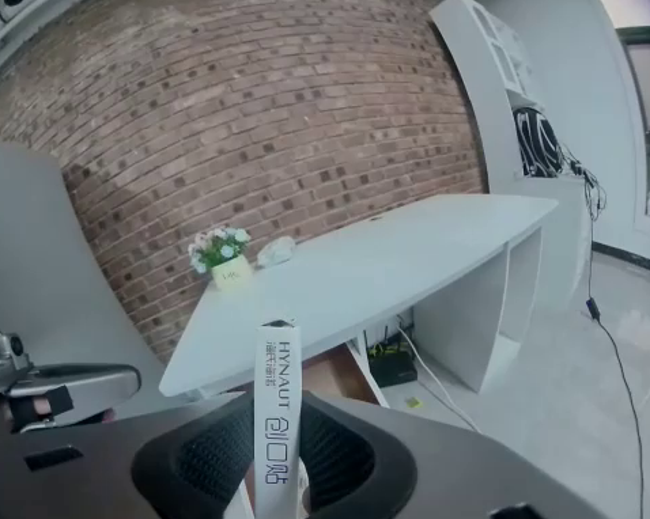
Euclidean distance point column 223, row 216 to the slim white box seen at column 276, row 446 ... 77.7 cm
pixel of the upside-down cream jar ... Upside-down cream jar not visible
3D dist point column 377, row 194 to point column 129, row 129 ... 104.8 cm
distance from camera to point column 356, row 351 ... 39.2 cm
